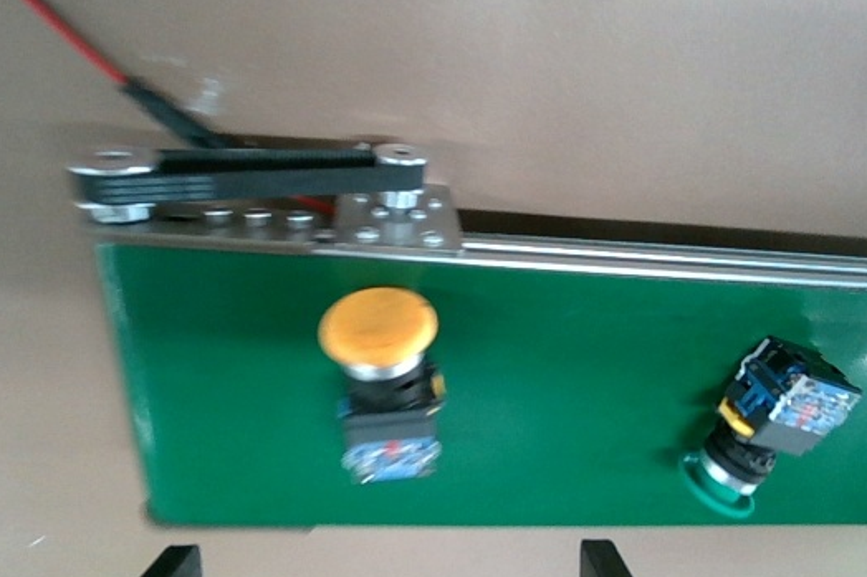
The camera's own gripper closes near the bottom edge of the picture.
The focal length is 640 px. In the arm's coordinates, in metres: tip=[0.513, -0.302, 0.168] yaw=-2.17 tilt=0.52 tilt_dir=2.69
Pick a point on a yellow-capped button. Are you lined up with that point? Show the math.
Yellow-capped button: pixel (384, 384)
Going straight down, the gripper lands at: (386, 357)
Gap right in the image: about -0.002 m
Gap up in the image: about -0.017 m
Image right, in the arm's axes = (cos(yaw), sin(yaw)) = (cos(-2.17), sin(-2.17)) = (-0.564, -0.826)
Image up, in the arm's axes = (-sin(yaw), cos(yaw)) = (0.826, -0.564)
Move = gap right * image right + gap up * image up = -0.002 * (-0.564, -0.826) + (-0.017) * (0.826, -0.564) = (-0.013, 0.011) m
New position = tip + move = (0.513, -0.302) + (-0.013, 0.011) = (0.500, -0.291) m
Distance to move = sqrt((-0.013)^2 + 0.011^2) = 0.017 m
Lined up (within 0.02 m)? 0.017 < 0.02, so yes
